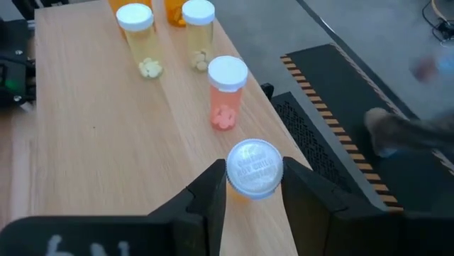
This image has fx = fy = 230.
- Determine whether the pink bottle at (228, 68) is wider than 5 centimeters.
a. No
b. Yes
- a. No
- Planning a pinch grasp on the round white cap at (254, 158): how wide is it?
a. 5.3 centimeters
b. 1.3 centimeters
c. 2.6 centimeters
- c. 2.6 centimeters
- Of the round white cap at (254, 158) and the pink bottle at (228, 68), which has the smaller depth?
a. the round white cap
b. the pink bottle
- a. the round white cap
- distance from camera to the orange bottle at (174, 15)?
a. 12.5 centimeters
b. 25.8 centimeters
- b. 25.8 centimeters
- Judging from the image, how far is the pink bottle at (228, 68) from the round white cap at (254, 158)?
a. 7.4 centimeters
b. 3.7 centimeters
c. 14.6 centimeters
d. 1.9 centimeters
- a. 7.4 centimeters
